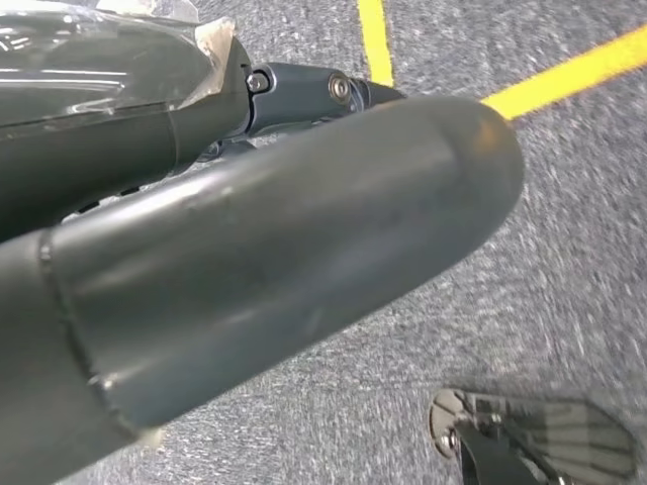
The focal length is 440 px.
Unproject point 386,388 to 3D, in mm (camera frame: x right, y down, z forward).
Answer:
(76, 176, 527)

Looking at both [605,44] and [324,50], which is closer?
[605,44]

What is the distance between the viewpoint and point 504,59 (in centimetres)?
43.9

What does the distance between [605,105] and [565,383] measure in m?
0.26

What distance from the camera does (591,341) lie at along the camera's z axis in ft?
1.32

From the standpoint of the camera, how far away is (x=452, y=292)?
0.48 metres

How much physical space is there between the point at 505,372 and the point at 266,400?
0.35 m

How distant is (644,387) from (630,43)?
30.1cm

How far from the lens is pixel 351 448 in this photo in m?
0.56

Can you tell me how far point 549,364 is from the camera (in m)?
0.42

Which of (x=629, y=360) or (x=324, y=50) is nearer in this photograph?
(x=629, y=360)

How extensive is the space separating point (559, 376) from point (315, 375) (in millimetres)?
295

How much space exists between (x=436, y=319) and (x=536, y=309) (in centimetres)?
10.4

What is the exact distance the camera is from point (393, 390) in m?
0.52

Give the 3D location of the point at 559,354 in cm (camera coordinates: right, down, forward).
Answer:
(22.7, 10.7, 41.9)

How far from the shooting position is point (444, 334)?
485mm

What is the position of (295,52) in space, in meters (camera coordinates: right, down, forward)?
(-0.038, -0.257, 0.590)

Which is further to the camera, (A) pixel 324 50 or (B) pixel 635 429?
(A) pixel 324 50

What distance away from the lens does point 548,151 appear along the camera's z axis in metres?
0.42

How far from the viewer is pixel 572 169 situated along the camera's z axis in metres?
0.41

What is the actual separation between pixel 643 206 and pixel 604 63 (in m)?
0.13
